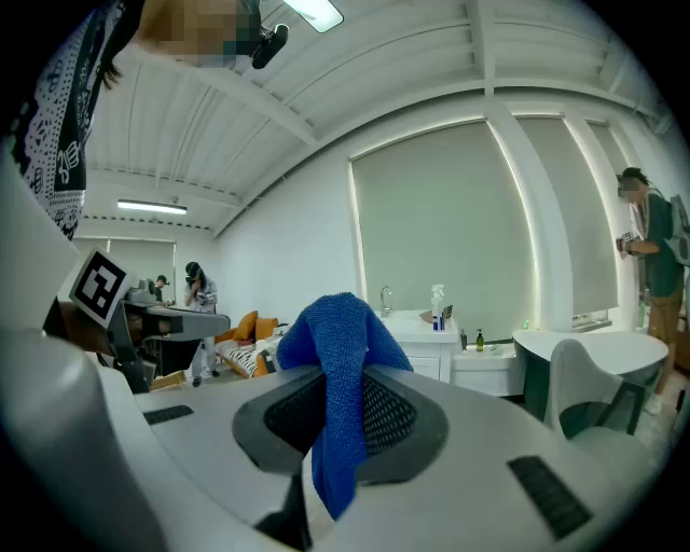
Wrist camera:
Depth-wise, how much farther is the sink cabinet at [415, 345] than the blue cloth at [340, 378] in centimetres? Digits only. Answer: 71
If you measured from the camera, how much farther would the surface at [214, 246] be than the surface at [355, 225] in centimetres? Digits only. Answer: 200
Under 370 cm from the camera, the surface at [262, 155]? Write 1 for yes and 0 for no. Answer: 1
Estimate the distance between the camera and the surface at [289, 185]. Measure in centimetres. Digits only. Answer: 205
